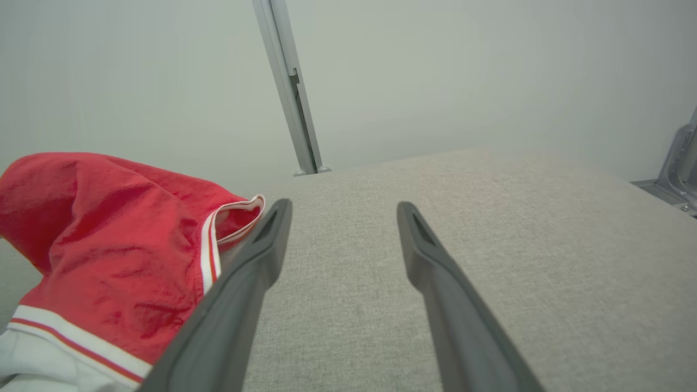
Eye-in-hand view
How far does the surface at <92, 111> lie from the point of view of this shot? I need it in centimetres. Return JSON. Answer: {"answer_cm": 65.7}
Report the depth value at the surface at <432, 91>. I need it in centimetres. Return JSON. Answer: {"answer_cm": 62.9}
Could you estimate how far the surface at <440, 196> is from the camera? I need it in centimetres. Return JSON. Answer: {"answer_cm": 31.1}
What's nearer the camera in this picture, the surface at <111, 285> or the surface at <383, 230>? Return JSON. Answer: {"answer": "surface at <111, 285>"}
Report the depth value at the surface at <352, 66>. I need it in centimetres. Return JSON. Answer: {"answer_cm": 60.5}
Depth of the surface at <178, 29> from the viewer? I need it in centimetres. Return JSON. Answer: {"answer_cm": 56.7}
